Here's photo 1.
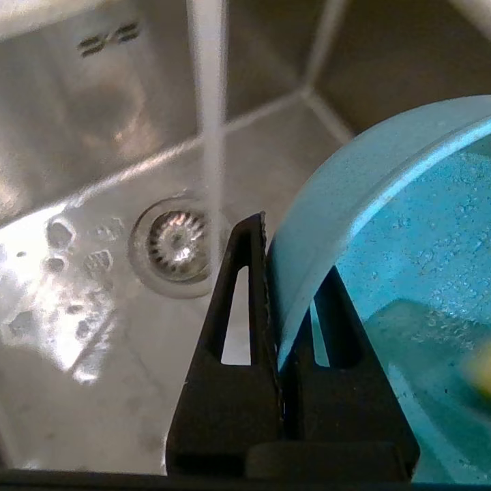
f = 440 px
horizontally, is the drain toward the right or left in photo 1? left
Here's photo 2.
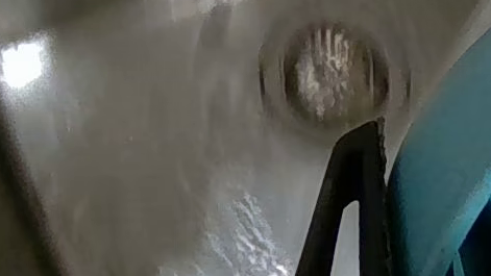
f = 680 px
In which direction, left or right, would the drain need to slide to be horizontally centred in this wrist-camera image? left
